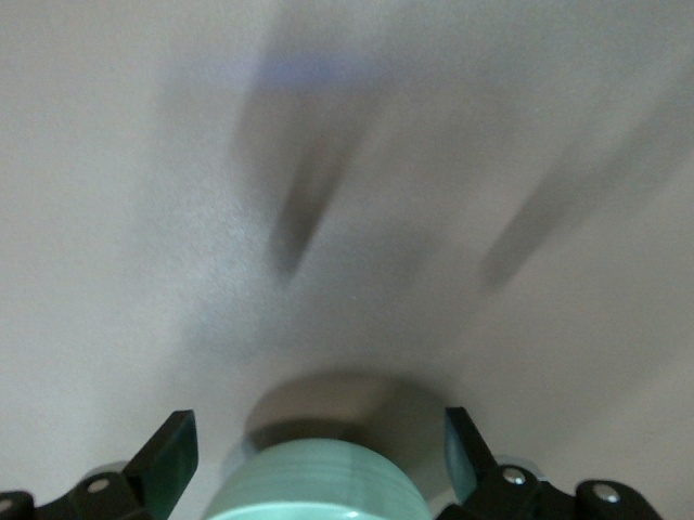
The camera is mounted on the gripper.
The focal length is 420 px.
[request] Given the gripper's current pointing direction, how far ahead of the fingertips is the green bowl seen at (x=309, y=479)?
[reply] 0.9 inches
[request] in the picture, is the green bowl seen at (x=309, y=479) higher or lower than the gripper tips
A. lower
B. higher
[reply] A.
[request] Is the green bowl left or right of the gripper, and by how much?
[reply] 0.3 inches left
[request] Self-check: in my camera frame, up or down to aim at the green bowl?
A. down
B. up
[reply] A.
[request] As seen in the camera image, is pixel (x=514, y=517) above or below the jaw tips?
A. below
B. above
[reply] A.
